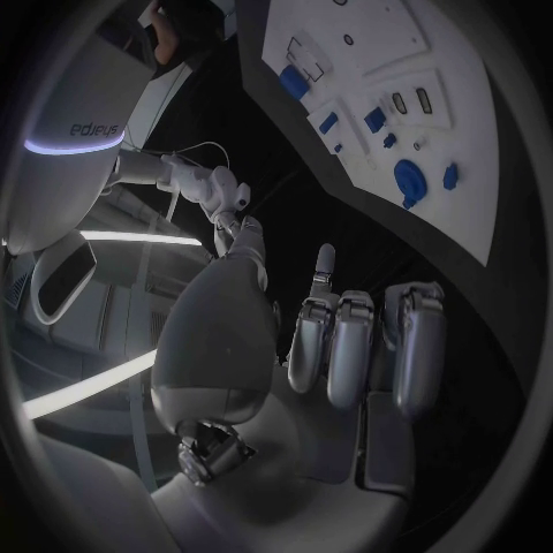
Does pixel (271, 259) lie farther from the camera than pixel (194, 250)? True or false?
False.
Does pixel (290, 108) lie farther from the camera than pixel (186, 259)? True or false?
False.
Does pixel (298, 217) lie farther from the camera than pixel (383, 218)? True or false?
True.
Give me the range from the camera to pixel (323, 146). (in feet)
1.3 feet.
